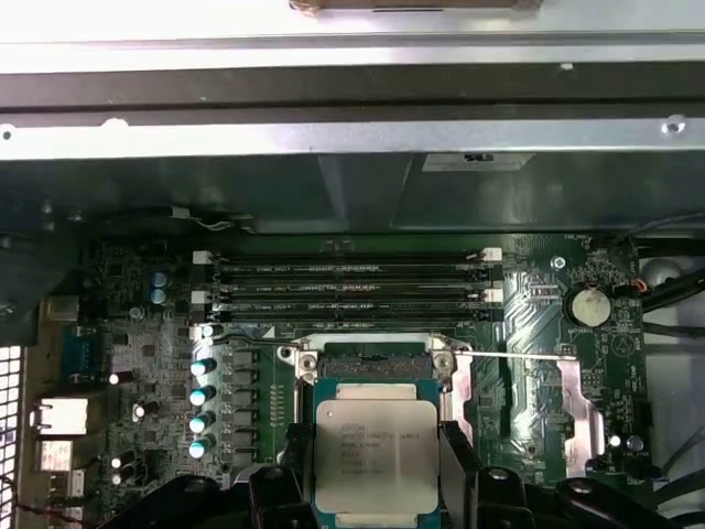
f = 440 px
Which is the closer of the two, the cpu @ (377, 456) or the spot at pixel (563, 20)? I'd say the cpu @ (377, 456).
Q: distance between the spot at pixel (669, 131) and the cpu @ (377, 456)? It comes to 124 millimeters.
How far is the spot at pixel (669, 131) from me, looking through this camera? 87 millimeters or so.
